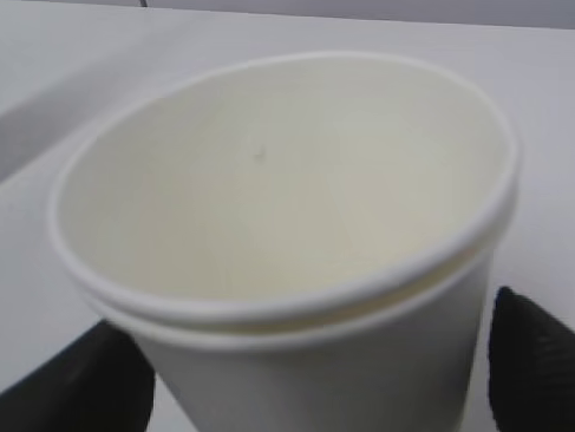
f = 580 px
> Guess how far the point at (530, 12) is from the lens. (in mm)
367 millimetres
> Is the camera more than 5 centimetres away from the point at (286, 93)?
yes
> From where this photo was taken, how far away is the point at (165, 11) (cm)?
48.8 centimetres
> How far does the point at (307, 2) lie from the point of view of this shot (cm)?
44.1 centimetres
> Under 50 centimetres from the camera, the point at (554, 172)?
yes
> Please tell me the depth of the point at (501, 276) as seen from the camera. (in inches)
7.3 inches
